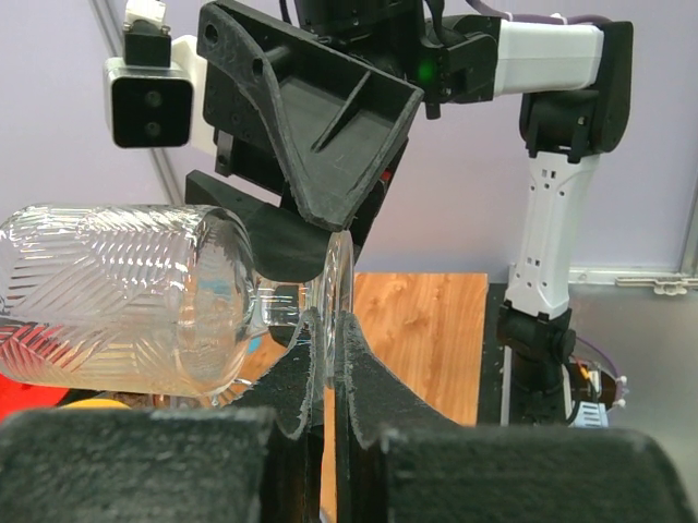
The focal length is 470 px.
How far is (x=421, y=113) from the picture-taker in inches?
32.31

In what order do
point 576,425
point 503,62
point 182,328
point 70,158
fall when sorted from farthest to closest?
1. point 70,158
2. point 576,425
3. point 503,62
4. point 182,328

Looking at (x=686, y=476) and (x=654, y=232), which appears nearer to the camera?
(x=686, y=476)

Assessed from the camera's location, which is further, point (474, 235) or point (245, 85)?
point (474, 235)

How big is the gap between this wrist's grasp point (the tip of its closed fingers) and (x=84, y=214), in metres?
0.09

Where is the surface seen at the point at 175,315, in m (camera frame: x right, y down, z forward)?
(-0.053, 0.016, 0.141)

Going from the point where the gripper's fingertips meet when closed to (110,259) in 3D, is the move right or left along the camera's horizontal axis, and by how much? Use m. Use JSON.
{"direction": "left", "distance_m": 0.069}

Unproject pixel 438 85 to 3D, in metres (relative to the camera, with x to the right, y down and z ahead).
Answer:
(0.057, -0.113, 0.305)

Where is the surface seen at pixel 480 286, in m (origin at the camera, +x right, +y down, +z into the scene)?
(0.248, 0.047, 0.900)

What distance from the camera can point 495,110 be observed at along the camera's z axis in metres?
0.79

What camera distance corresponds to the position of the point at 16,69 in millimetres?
740

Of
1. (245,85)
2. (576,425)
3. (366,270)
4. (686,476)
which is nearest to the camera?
(245,85)

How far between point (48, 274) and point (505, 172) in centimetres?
80.0

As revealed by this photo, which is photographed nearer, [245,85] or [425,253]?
[245,85]

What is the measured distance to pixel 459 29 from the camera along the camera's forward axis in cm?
31.1

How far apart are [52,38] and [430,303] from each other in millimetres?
811

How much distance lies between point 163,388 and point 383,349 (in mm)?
665

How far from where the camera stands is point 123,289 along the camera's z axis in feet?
0.47

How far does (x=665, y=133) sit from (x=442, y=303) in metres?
0.44

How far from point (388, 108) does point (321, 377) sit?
132 mm

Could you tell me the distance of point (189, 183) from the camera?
24.7cm

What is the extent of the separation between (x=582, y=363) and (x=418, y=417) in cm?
71.0

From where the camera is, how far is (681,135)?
0.73 metres

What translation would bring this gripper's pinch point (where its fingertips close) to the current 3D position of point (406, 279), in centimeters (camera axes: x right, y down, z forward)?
(12.0, 1.8, 80.6)

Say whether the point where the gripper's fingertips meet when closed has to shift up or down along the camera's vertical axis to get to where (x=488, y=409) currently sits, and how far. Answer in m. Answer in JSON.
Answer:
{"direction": "down", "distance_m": 0.187}

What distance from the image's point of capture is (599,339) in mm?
735

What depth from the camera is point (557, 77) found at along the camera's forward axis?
42.4 centimetres
